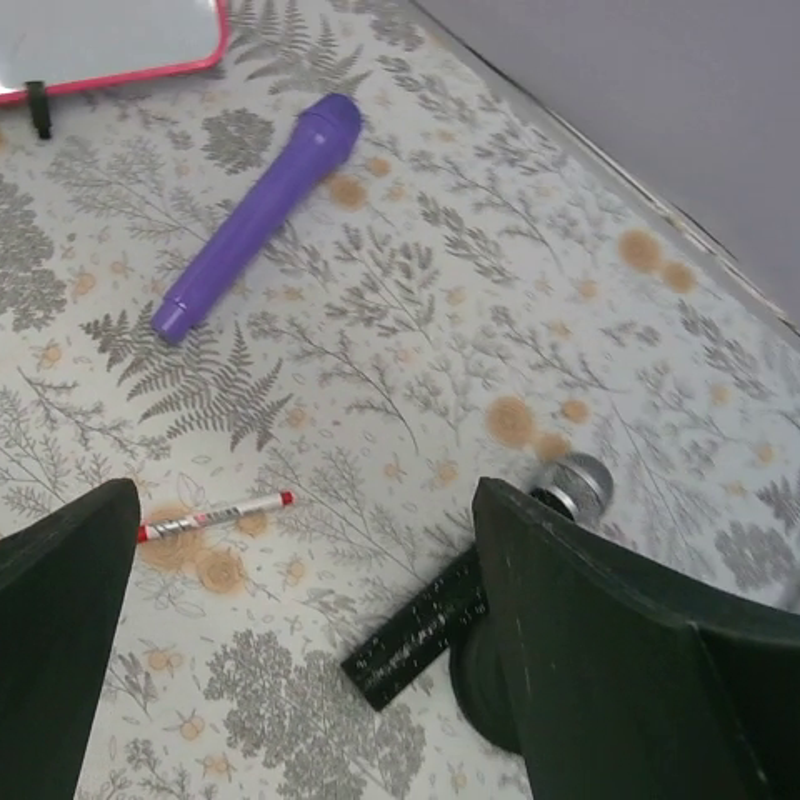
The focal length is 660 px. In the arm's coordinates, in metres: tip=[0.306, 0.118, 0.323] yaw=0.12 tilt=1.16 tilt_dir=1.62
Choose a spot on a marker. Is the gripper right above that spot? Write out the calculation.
Marker: at (329, 125)
Going straight down, the gripper lands at: (243, 563)
Error right in the picture ≈ 0.051 m
Error up in the picture ≈ 0.315 m
Picture right, in the arm's axes = (cos(yaw), sin(yaw)) = (cos(0.12), sin(0.12)) = (0.993, 0.120)
Picture up, in the arm's axes = (-sin(yaw), cos(yaw)) = (-0.120, 0.993)
Move = error right × picture right + error up × picture up = 0.051 × (0.993, 0.120) + 0.315 × (-0.120, 0.993) = (0.013, 0.319) m
New position = tip + move = (0.306, 0.118) + (0.013, 0.319) = (0.319, 0.437) m
Length of the move = √(0.013² + 0.319²) = 0.319 m
Lined up (within 0.02 m)? 0.319 ≥ 0.02, so no
